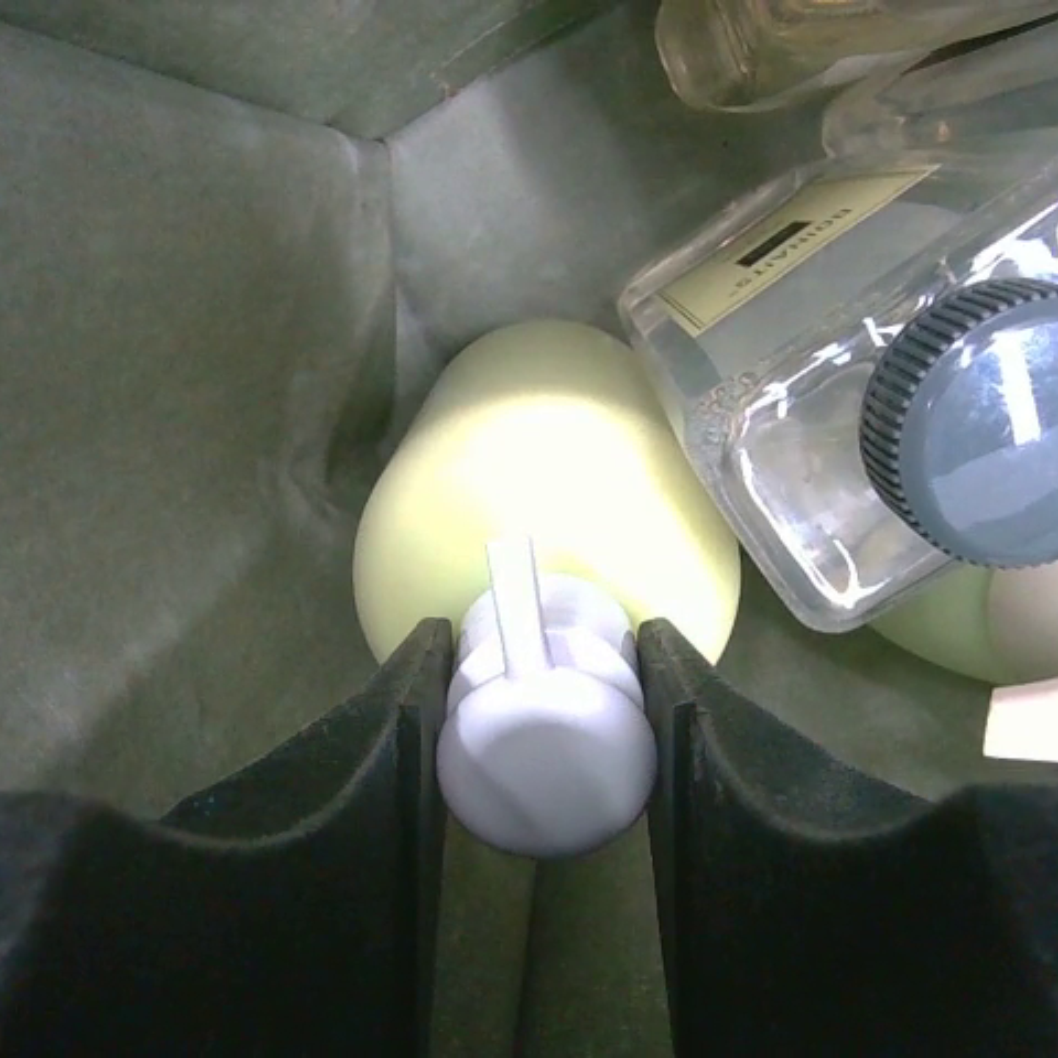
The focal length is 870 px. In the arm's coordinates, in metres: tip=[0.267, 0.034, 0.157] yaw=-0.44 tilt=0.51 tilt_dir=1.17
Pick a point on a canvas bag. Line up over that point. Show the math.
Canvas bag: pixel (100, 331)
Going straight down, the gripper lands at: (548, 632)
Gap right in the image: about -0.059 m
Gap up in the image: about 0.054 m
Image right, in the arm's axes = (cos(yaw), sin(yaw)) = (cos(-0.44), sin(-0.44)) = (0.905, -0.426)
Image up, in the arm's axes = (-sin(yaw), cos(yaw)) = (0.426, 0.905)
Move = gap right * image right + gap up * image up = -0.059 * (0.905, -0.426) + 0.054 * (0.426, 0.905) = (-0.030, 0.074) m
Goal = tip + move = (0.267, 0.034) + (-0.030, 0.074) = (0.237, 0.108) m
Distance to move = sqrt((-0.030)^2 + 0.074^2) = 0.080 m
Already lined up (within 0.02 m)? 0.080 >= 0.02, so no
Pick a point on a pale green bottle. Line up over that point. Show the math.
Pale green bottle: pixel (552, 486)
Going straight down, the gripper lands at: (548, 632)
Gap right in the image: about 0.000 m
Gap up in the image: about 0.020 m
Image right, in the arm's axes = (cos(yaw), sin(yaw)) = (cos(-0.44), sin(-0.44)) = (0.905, -0.426)
Image up, in the arm's axes = (-sin(yaw), cos(yaw)) = (0.426, 0.905)
Move = gap right * image right + gap up * image up = 0.000 * (0.905, -0.426) + 0.020 * (0.426, 0.905) = (0.009, 0.018) m
Goal = tip + move = (0.267, 0.034) + (0.009, 0.018) = (0.276, 0.052) m
Distance to move = sqrt(0.009^2 + 0.018^2) = 0.02012 m
Already lined up (within 0.02 m)? 0.02012 >= 0.02, so no
